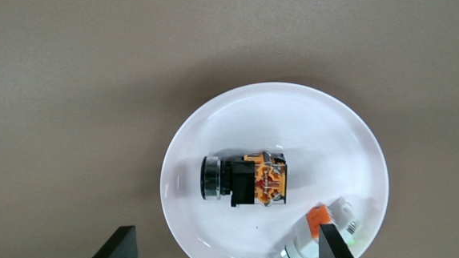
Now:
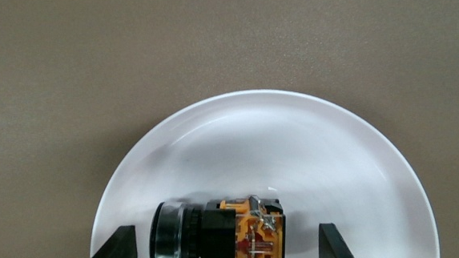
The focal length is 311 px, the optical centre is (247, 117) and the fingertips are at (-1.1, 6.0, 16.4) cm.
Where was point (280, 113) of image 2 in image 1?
[284, 95]
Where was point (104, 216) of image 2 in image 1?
[168, 163]
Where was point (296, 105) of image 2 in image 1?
[296, 90]
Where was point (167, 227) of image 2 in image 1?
[210, 173]
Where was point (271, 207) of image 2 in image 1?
[278, 159]
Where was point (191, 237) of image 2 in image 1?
[226, 178]
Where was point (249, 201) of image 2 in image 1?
[263, 155]
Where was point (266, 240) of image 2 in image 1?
[274, 180]
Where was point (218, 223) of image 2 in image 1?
[243, 169]
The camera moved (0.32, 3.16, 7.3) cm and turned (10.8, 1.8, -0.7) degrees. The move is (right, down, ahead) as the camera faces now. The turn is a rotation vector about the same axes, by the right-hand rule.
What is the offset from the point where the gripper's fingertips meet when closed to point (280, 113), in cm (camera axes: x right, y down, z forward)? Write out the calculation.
Match in image 1: (284, 95)
Lens distortion: small
Corrected for the turn = (284, 95) rotated by (-10.8, -1.8, 0.7) degrees = (274, 154)
Disparity in y = 154 - 113 = 41 px
Pixels from centre = 154 - 117 = 37 px
Depth = (focal length * move down - pixels from centre * move ahead) / disparity = (311 * 3.16 - 37 * 7.3) / 41 = (982.76 - 270.1) / 41 = 712.66 / 41 = 17.4 cm
Right of the camera = (x - centre x) * depth / focal length = (280 - 247) * 17.4 / 311 = 1.8 cm
Down from the camera = (y - centre y) * depth / focal length = (113 - 117) * 17.4 / 311 = -0.2 cm
Offset = (right, down, depth) - fingertips = (1.8, -0.2, 17.4) - (-1.1, 6.0, 16.4) = (2.9, -6.2, 1.0) cm
Between the fingers? no
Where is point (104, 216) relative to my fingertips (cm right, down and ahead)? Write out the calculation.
Match in image 1: (168, 163)
Lens distortion: small
Corrected for the turn = (168, 163) rotated by (-10.8, -1.8, 0.7) degrees = (152, 225)
Disparity in x = 152 - 104 = 48 px
Pixels from centre = 152 - 247 = -95 px
Depth = (focal length * move right - pixels from centre * move ahead) / disparity = (311 * 0.32 - (-95) * 7.3) / 48 = (99.52 - (-693.5)) / 48 = 793.02 / 48 = 16.5 cm
Right of the camera = (x - centre x) * depth / focal length = (104 - 247) * 16.5 / 311 = -7.6 cm
Down from the camera = (y - centre y) * depth / focal length = (216 - 117) * 16.5 / 311 = 5.3 cm
Offset = (right, down, depth) - fingertips = (-7.6, 5.3, 16.5) - (-1.1, 6.0, 16.4) = (-6.5, -0.7, 0.1) cm
Between the fingers? no
